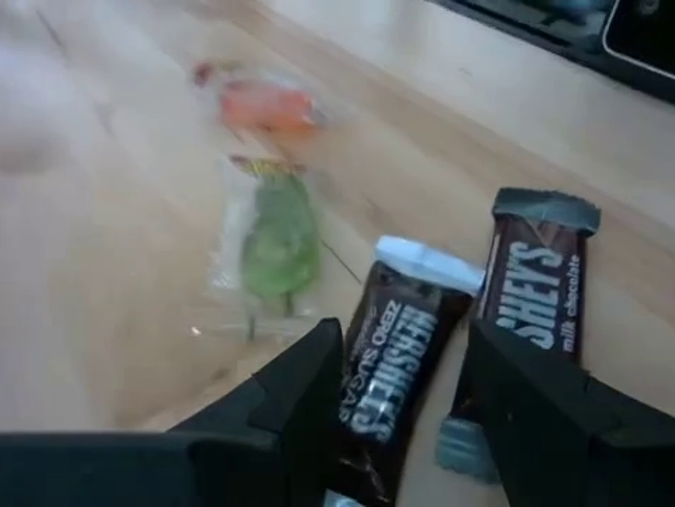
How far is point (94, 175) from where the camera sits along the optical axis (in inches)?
7.33

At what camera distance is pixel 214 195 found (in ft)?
0.562

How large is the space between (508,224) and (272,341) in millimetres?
78

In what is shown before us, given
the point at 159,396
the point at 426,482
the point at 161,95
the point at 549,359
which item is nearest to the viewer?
the point at 549,359

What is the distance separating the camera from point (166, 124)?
205 millimetres

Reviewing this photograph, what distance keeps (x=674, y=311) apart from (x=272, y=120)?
158mm

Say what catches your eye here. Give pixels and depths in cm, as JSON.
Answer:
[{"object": "orange sweet", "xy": [263, 102], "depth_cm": 19.7}, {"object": "green sweet", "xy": [280, 240], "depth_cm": 15.0}]

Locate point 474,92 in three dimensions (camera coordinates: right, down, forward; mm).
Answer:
(61, -71, 198)

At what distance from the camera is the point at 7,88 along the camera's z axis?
0.788 feet

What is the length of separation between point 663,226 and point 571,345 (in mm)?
63

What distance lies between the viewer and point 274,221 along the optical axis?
154mm

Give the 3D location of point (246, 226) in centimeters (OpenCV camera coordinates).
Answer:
(-3.0, -0.9, 15.6)

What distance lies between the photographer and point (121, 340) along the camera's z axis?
5.31 inches

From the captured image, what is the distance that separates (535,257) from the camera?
127 mm

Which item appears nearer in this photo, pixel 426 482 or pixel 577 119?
pixel 426 482

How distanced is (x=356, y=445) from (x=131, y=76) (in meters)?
0.218

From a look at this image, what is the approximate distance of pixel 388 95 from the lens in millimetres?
203

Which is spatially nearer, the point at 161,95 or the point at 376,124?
the point at 376,124
